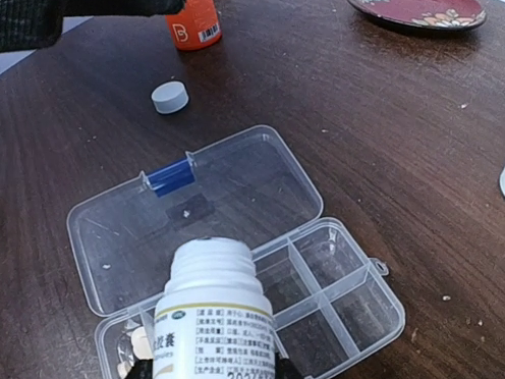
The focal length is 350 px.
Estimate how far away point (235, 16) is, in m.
0.38
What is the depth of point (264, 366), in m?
0.07
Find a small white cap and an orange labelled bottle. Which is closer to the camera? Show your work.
Small white cap: pixel (170, 98), depth ≈ 26.7 cm
Orange labelled bottle: pixel (195, 30), depth ≈ 32.1 cm
Comparison: 26.7 < 32.1
Closer: small white cap
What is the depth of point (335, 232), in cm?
15.8
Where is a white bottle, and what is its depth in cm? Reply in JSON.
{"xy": [214, 329], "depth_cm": 7.6}
